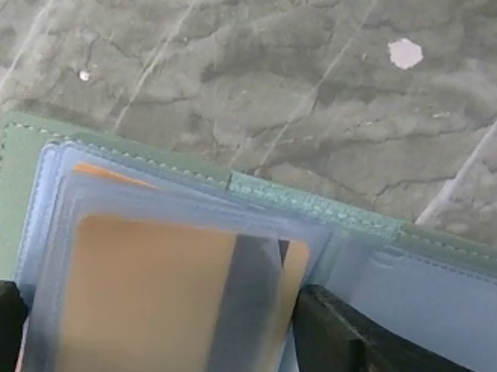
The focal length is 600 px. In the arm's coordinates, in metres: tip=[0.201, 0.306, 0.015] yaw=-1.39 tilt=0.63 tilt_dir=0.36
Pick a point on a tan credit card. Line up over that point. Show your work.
Tan credit card: at (141, 368)
Spot straight below the gripper: (168, 292)
Offset right in the image ≈ -0.005 m
Offset up in the image ≈ -0.014 m
Image right, in the arm's axes = (cos(yaw), sin(yaw)) = (cos(-1.39), sin(-1.39)) = (0.180, -0.984)
Image up, in the arm's axes = (-sin(yaw), cos(yaw)) = (0.984, 0.180)
Move = offset right · image right + offset up · image up = -0.005 · (0.180, -0.984) + (-0.014) · (0.984, 0.180) = (-0.015, 0.002) m
Target = tip + move = (0.201, 0.306) + (-0.015, 0.002) = (0.186, 0.308) m
Distance to move = √((-0.015)² + 0.002²) = 0.015 m
Lined up to begin with (within 0.02 m)? 0.015 < 0.02, so yes
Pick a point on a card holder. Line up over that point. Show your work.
Card holder: at (472, 306)
Spot straight below the gripper: (168, 292)
Offset right in the image ≈ 0.075 m
Offset up in the image ≈ -0.002 m
Image right, in the arm's axes = (cos(yaw), sin(yaw)) = (cos(-1.39), sin(-1.39)) = (0.180, -0.984)
Image up, in the arm's axes = (-sin(yaw), cos(yaw)) = (0.984, 0.180)
Move = offset right · image right + offset up · image up = 0.075 · (0.180, -0.984) + (-0.002) · (0.984, 0.180) = (0.012, -0.074) m
Target = tip + move = (0.201, 0.306) + (0.012, -0.074) = (0.213, 0.232) m
Distance to move = √(0.012² + (-0.074)²) = 0.075 m
Lined up to begin with (within 0.02 m)? 0.075 ≥ 0.02, so no
